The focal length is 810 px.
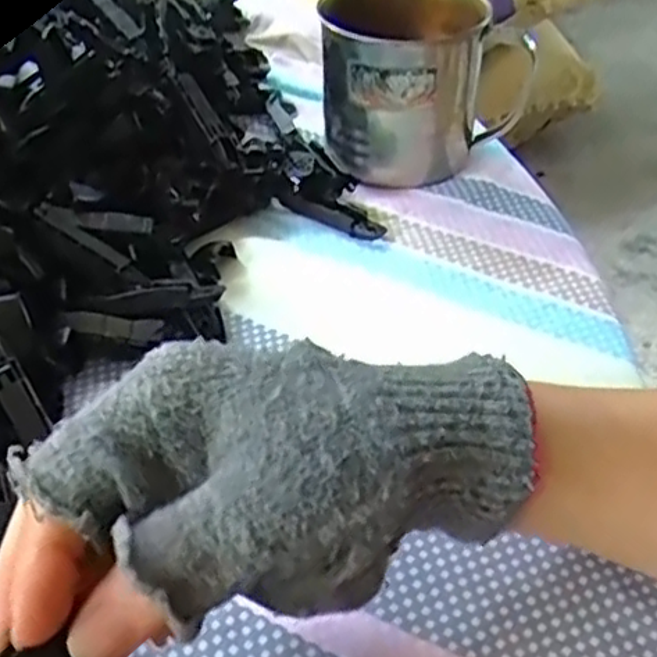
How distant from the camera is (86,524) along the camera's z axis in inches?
7.59

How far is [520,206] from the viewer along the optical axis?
45.7cm

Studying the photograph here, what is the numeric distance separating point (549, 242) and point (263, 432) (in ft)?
0.90

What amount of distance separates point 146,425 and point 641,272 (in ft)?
5.41

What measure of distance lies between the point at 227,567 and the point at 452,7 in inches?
15.06

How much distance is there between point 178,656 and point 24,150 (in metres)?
0.25

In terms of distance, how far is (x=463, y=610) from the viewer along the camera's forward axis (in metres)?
0.28

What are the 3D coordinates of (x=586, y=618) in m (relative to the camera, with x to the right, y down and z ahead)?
(0.089, 0.100, 0.275)

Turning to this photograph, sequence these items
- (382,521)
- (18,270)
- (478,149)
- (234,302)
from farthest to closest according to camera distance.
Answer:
1. (478,149)
2. (234,302)
3. (18,270)
4. (382,521)

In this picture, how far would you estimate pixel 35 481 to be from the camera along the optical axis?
0.637 feet

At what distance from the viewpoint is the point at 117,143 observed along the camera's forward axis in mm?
421

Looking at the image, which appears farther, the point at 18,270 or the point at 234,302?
the point at 234,302

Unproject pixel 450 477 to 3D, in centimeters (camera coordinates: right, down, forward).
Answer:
(3.3, 4.0, 22.0)

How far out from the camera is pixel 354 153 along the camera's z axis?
48.1 centimetres

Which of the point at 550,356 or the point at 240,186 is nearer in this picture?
the point at 550,356

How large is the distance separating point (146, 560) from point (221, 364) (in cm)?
5.2

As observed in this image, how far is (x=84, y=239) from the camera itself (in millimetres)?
379

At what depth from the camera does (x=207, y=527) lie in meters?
0.19

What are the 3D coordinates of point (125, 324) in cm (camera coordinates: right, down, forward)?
(-9.1, -0.2, 36.5)

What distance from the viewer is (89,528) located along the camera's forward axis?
194mm

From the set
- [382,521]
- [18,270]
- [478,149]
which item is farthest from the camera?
[478,149]

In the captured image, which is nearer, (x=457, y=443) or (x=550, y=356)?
(x=457, y=443)

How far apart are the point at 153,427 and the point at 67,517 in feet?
0.10
